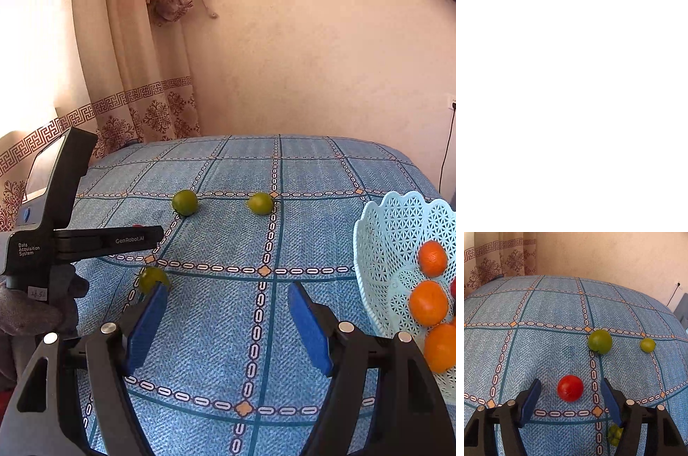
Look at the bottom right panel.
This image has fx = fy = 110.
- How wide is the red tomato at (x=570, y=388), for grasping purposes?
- 2.8 cm
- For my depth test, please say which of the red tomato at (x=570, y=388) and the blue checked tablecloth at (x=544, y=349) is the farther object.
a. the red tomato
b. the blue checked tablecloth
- b
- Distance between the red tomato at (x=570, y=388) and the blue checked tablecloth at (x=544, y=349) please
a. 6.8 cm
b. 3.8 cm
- a
